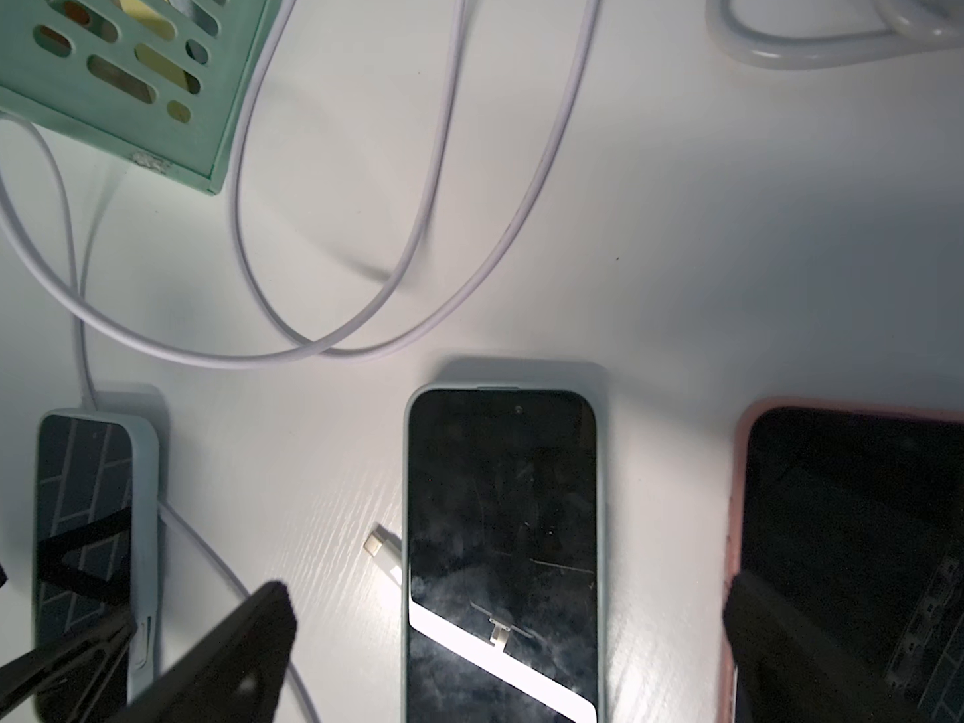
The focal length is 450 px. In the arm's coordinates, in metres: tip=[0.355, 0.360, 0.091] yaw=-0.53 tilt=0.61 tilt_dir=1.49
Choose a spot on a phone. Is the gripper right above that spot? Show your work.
Phone: at (502, 530)
Spot straight below the gripper: (553, 508)
Gap right in the image ≈ -0.019 m
Gap up in the image ≈ -0.010 m
Image right, in the arm's axes = (cos(yaw), sin(yaw)) = (cos(-0.53), sin(-0.53)) = (0.863, -0.506)
Image up, in the arm's axes = (-sin(yaw), cos(yaw)) = (0.506, 0.863)
Move = gap right × image right + gap up × image up = -0.019 × (0.863, -0.506) + (-0.010) × (0.506, 0.863) = (-0.021, 0.001) m
Target = tip + move = (0.355, 0.360) + (-0.021, 0.001) = (0.334, 0.361) m
Distance to move = √((-0.021)² + 0.001²) = 0.021 m
Lined up (within 0.02 m)? 0.021 ≥ 0.02, so no
